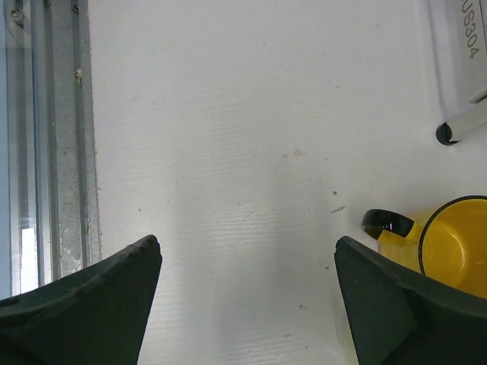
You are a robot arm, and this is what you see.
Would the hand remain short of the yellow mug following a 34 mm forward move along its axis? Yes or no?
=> Yes
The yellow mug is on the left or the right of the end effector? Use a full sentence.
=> To reach the yellow mug, the hand has to go right.
